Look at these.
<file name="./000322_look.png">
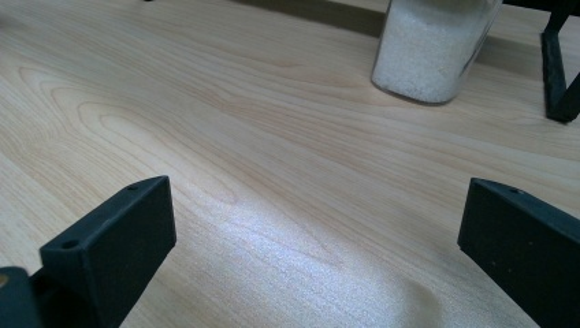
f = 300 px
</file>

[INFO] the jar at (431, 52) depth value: 10 inches
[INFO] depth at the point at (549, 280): 3 inches
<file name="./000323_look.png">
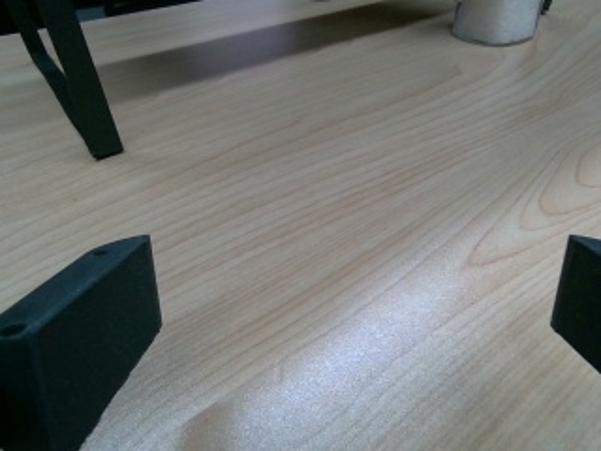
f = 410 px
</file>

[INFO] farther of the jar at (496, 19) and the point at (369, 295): the jar at (496, 19)
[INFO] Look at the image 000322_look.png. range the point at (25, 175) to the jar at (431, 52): 12 inches
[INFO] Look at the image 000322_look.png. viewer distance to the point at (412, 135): 10 inches
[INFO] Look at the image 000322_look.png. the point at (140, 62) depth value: 12 inches
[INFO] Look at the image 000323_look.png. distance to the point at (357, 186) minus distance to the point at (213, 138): -2 inches
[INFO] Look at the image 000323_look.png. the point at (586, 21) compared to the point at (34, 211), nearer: the point at (34, 211)
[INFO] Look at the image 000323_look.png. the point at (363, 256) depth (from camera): 8 inches
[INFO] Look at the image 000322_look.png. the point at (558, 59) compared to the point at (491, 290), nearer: the point at (491, 290)
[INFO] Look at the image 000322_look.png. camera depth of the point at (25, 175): 8 inches
